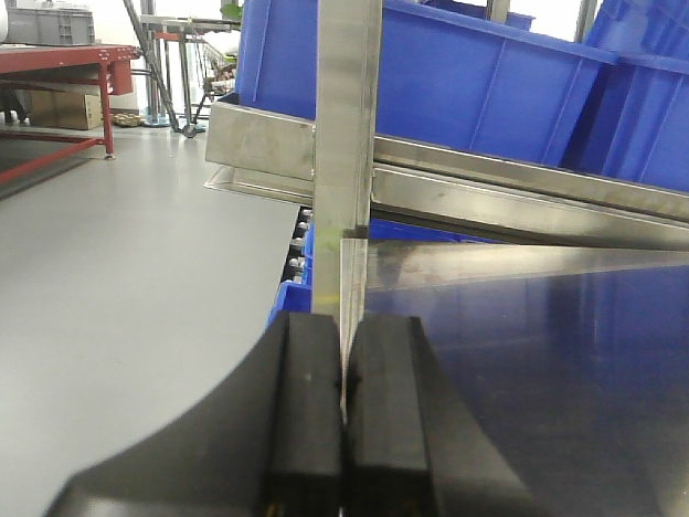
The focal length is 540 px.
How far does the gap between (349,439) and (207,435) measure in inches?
0.88

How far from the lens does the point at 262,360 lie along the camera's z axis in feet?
0.323

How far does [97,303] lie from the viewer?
6.041ft

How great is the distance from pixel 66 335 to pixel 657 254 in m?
1.586

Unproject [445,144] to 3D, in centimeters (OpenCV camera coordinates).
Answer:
(13.2, -14.9, 71.0)

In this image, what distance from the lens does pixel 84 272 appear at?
205.2 centimetres

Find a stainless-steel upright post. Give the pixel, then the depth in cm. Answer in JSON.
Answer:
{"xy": [346, 124], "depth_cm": 54.7}

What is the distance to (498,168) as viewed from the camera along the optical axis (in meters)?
0.617

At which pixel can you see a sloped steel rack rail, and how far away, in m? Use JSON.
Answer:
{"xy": [520, 194], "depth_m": 0.604}

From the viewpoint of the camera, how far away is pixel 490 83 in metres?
0.678

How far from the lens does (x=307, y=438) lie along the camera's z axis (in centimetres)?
8.2

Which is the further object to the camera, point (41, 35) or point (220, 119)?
point (41, 35)

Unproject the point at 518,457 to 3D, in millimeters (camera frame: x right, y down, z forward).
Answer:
(88, 101, 287)

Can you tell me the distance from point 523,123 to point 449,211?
198 millimetres

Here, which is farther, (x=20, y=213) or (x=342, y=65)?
(x=20, y=213)

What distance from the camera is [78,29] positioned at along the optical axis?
11.175ft

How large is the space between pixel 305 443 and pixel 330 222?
0.510m

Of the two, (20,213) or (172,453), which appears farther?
(20,213)

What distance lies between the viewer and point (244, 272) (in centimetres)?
211.3
